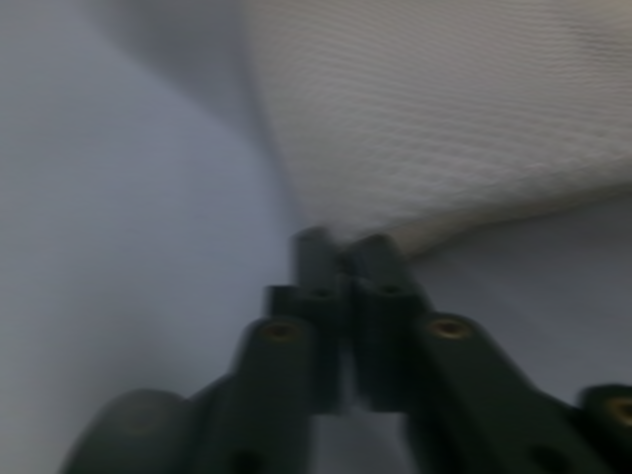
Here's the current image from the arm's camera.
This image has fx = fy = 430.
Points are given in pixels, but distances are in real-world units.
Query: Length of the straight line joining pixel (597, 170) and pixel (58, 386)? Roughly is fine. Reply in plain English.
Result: Roughly 144 millimetres in a straight line.
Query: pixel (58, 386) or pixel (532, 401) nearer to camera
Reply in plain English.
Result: Pixel (532, 401).
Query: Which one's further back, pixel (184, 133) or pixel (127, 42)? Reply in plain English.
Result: Pixel (127, 42).
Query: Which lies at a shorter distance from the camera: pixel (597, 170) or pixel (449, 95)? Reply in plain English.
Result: The closer one is pixel (597, 170).
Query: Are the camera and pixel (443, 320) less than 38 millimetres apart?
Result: No.
